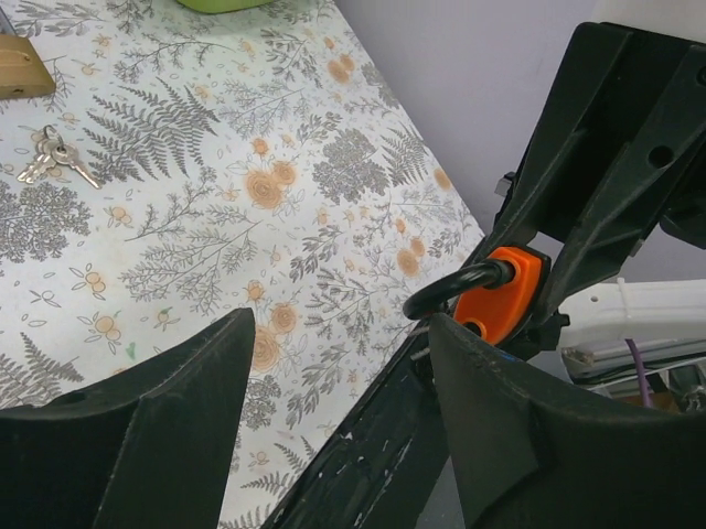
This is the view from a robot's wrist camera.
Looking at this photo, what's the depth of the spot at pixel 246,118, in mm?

483 mm.

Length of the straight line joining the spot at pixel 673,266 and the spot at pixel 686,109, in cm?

61.6 cm.

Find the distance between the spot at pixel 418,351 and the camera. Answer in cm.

52.5 cm.

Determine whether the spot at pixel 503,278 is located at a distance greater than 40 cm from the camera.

Nope.

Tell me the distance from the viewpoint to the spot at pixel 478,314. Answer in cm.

16.3 cm.

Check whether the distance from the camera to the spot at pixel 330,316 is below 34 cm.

Nope.

